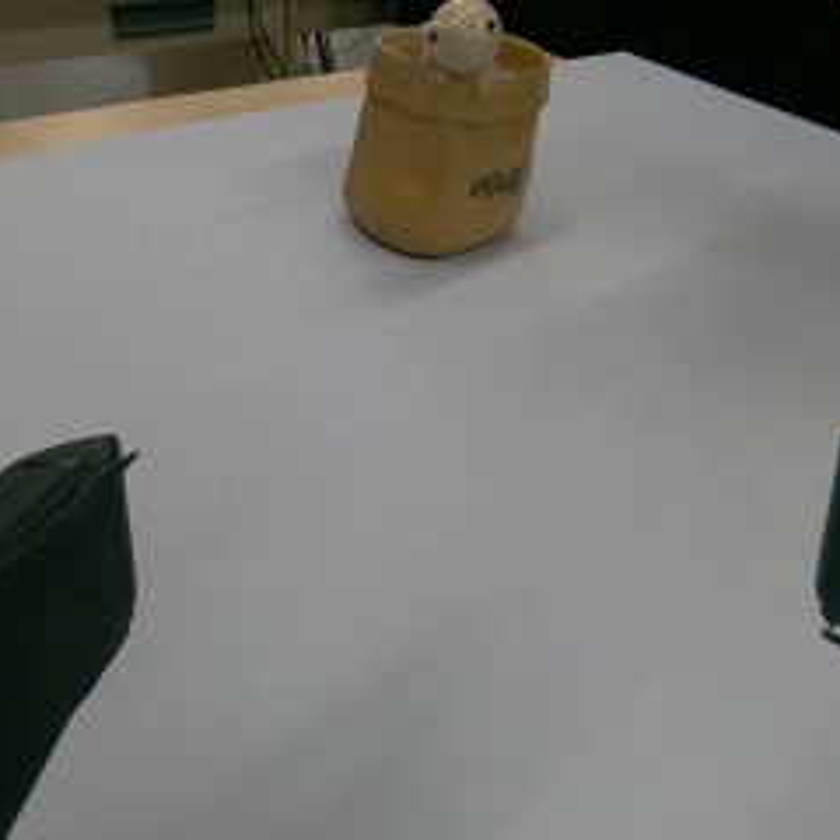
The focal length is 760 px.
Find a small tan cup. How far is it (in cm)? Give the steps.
Pixel: (449, 148)
Edge pixels: (363, 109), (534, 148)
Size in the image = sqrt((534 - 363)**2 + (148 - 109)**2) = 175 px
Physical size ~ 7.4 cm
Distance from the camera = focal length * physical size / size in the image = 760 * 7.4 / 175 = 32.1 cm
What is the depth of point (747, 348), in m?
0.310
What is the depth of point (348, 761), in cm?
16.3
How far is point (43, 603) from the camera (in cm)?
7.1
